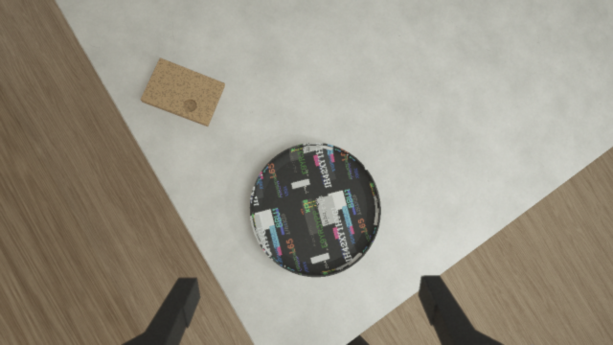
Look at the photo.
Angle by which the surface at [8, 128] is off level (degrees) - 90°
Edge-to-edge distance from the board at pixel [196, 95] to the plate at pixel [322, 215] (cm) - 10.2cm
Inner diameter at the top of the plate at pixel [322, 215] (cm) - 18.9cm
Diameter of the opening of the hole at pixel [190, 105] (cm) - 1.9cm
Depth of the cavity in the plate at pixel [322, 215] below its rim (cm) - 1.4cm
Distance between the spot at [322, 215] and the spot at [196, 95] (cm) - 25.2cm
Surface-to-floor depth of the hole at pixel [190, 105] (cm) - 0.7cm
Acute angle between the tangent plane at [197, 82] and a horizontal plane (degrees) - 0°
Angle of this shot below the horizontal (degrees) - 77°
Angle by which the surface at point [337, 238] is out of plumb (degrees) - 90°
